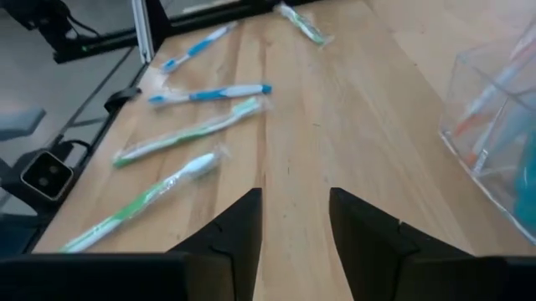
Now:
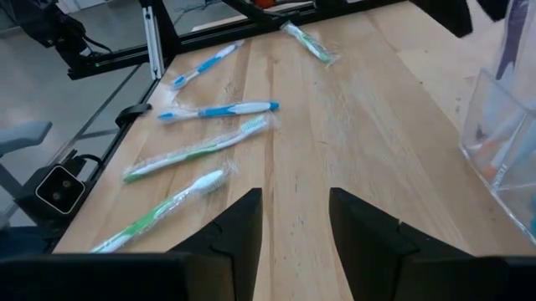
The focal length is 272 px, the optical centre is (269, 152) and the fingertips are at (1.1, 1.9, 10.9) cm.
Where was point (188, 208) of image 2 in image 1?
[180, 192]
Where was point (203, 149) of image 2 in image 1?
[195, 132]
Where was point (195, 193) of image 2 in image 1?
[186, 177]
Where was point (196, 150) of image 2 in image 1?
[187, 133]
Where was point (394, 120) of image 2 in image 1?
[388, 102]
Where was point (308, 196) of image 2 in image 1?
[301, 179]
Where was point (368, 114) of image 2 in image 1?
[362, 97]
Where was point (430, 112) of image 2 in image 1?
[424, 94]
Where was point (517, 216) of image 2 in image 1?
[499, 200]
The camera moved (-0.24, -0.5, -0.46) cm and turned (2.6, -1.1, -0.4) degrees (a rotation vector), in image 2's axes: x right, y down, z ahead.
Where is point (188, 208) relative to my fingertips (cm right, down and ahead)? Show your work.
Same point in image 1: (180, 192)
Lens distortion: small
Without the rotation = (180, 192) rotated by (-2.6, 1.1, 0.4) degrees = (185, 204)
Parallax in y = 204 − 208 = -4 px, too small to triangulate
Depth ≈ 27.2 cm
Right of the camera = (x − centre x) × depth ÷ focal length = (188 − 269) × 27.2 ÷ 272 = -8.1 cm
Down from the camera = (y − centre y) × depth ÷ focal length = (208 − 152) × 27.2 ÷ 272 = 5.6 cm
From the fingertips = (right, down, depth) − fingertips = (-8.1, 5.6, 27.2) − (1.1, 1.9, 10.9) = (-9.2, 3.7, 16.3) cm
Would closing now pinch that exact spot? no
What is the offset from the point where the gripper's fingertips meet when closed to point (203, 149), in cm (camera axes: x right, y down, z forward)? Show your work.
Same point in image 1: (195, 132)
Lens distortion: small
Without the rotation = (195, 132) rotated by (-2.6, 1.1, 0.4) degrees = (201, 144)
Parallax in y = 144 − 149 = -5 px, too small to triangulate
Depth ≈ 32.6 cm
Right of the camera = (x − centre x) × depth ÷ focal length = (203 − 269) × 32.6 ÷ 272 = -7.9 cm
Down from the camera = (y − centre y) × depth ÷ focal length = (149 − 152) × 32.6 ÷ 272 = -0.4 cm
From the fingertips = (right, down, depth) − fingertips = (-7.9, -0.4, 32.6) − (1.1, 1.9, 10.9) = (-9.0, -2.3, 21.7) cm
Would closing now pinch that exact spot? no
